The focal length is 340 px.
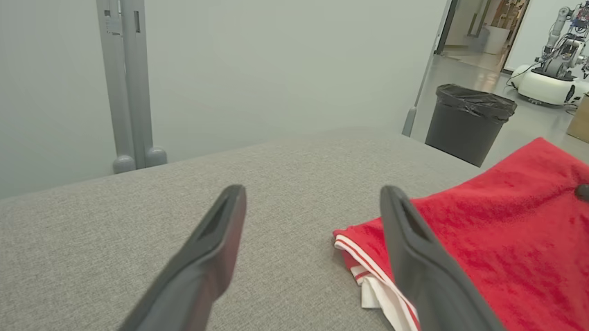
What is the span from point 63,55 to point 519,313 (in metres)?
0.68

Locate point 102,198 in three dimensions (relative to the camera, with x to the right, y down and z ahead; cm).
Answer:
(-19.4, 3.3, 34.1)

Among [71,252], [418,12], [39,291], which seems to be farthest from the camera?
[418,12]

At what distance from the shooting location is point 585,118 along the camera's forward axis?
2136mm

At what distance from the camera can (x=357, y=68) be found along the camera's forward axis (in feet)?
3.32

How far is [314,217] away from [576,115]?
8.636 feet

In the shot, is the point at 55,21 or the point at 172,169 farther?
the point at 55,21

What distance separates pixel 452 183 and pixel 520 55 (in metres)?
3.76

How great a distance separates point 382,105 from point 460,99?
0.29m

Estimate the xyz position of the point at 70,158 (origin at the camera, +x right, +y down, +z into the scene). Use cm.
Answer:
(-40.7, -1.3, 61.3)

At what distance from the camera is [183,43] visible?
66.5cm

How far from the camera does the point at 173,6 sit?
0.63m

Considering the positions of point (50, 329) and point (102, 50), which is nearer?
point (50, 329)

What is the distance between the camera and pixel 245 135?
859mm

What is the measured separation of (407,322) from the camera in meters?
0.24

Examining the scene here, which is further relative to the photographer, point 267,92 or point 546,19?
point 546,19

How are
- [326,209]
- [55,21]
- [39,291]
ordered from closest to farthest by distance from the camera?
[39,291] < [326,209] < [55,21]

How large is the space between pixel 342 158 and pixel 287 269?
25.0cm

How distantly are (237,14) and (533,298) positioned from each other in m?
0.69

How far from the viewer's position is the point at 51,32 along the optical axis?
0.52 meters

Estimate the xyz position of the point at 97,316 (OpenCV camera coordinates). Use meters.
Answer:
(-0.129, 0.099, 0.217)

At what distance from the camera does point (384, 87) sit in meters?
1.14

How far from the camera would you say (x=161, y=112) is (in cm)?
69.7
